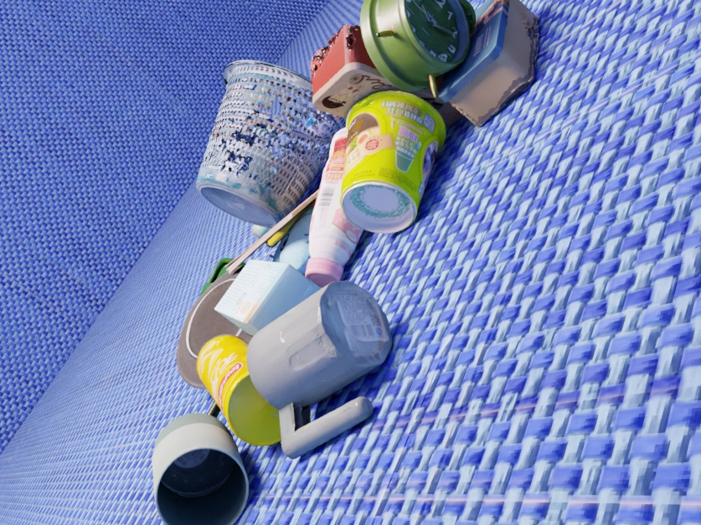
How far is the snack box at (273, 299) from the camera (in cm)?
84.1
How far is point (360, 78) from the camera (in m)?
0.830
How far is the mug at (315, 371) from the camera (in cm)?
65.0
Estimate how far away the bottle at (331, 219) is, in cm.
89.5
